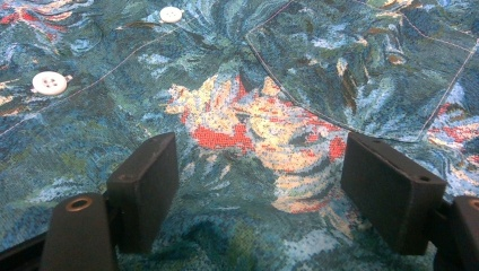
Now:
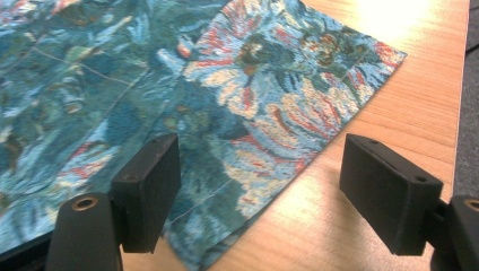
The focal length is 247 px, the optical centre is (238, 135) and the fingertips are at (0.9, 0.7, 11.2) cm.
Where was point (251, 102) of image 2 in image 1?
out of view
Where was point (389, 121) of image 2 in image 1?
out of view
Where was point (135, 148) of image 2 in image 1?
out of view
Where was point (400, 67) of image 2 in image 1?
out of view
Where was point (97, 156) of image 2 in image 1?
[461, 121]
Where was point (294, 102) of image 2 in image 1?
out of view
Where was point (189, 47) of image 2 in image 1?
out of view
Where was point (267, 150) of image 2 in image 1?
out of view
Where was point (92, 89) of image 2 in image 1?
[409, 45]
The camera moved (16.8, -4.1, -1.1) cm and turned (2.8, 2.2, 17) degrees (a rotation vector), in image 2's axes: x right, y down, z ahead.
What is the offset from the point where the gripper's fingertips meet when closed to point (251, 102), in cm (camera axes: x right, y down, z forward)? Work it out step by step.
Match in image 1: out of view, so can't triangulate
Depth by eye ≈ 13.4 cm
Right of the camera = (x − centre x) × depth / focal length = (251 − 238) × 13.4 / 247 = 0.7 cm
Down from the camera = (y − centre y) × depth / focal length = (102 − 135) × 13.4 / 247 = -1.8 cm
From the fingertips = (right, down, depth) − fingertips = (0.7, -1.8, 13.4) − (0.9, 0.7, 11.2) = (-0.2, -2.5, 2.2) cm
Between the fingers? no
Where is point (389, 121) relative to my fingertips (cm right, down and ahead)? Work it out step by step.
Match in image 1: out of view, so can't triangulate
Depth by eye ≈ 11.9 cm
Right of the camera = (x − centre x) × depth / focal length = (389 − 238) × 11.9 / 247 = 7.3 cm
Down from the camera = (y − centre y) × depth / focal length = (121 − 135) × 11.9 / 247 = -0.7 cm
From the fingertips = (right, down, depth) − fingertips = (7.3, -0.7, 11.9) − (0.9, 0.7, 11.2) = (6.4, -1.4, 0.7) cm
Between the fingers? no
